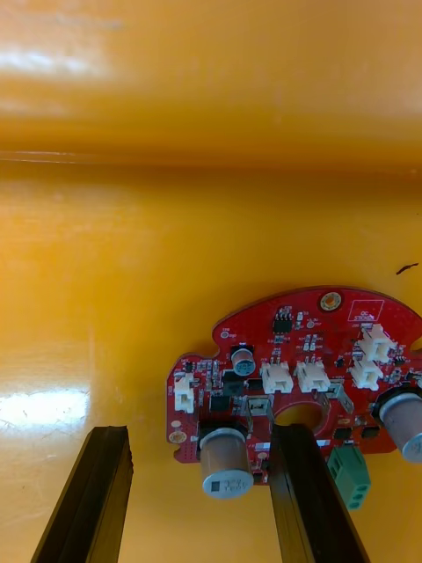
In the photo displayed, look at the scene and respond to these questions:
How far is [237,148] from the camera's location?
3.70 inches

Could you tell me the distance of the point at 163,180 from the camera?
0.096m

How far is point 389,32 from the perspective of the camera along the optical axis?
8.6 cm

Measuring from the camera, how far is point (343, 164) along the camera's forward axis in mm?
99

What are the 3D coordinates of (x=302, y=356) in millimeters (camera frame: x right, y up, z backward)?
(31, -26, -106)

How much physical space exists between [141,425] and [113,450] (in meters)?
0.028

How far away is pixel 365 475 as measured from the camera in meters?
0.120

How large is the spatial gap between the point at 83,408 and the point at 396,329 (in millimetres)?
105

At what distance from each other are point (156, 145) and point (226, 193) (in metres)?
0.023

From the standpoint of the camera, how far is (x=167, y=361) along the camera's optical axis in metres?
0.114

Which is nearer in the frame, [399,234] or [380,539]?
[399,234]

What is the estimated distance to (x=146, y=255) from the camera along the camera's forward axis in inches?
4.04

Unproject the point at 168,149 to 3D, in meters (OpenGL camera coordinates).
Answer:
(-0.009, 0.033, -0.093)

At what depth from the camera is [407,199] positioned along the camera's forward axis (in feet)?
0.344

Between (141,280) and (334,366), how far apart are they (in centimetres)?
6.6

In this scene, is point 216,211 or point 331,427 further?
point 331,427

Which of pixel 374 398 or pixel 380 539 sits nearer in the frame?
pixel 374 398
